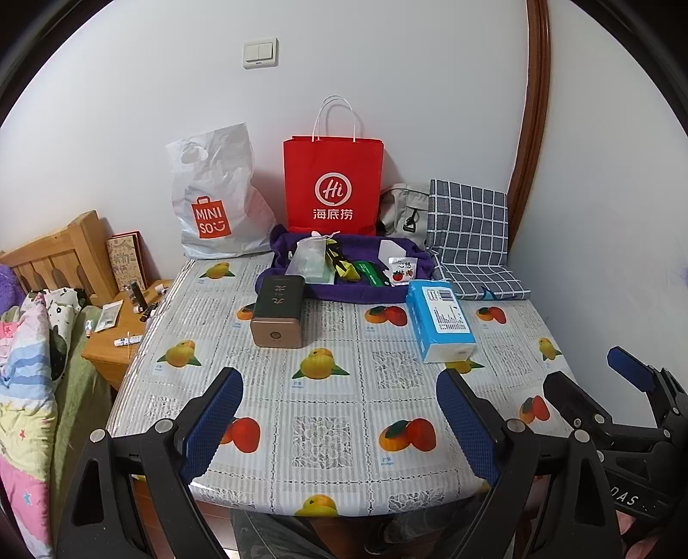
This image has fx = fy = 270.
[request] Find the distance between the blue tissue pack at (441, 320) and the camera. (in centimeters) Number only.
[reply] 42.1
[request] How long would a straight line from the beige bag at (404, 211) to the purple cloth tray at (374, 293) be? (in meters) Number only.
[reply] 0.273
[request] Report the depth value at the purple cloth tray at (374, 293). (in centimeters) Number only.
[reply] 51.6
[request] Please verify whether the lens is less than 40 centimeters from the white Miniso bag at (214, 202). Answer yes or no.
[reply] No.
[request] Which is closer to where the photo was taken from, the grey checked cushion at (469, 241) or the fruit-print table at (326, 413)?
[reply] fruit-print table
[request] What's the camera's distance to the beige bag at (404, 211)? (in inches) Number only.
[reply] 25.5
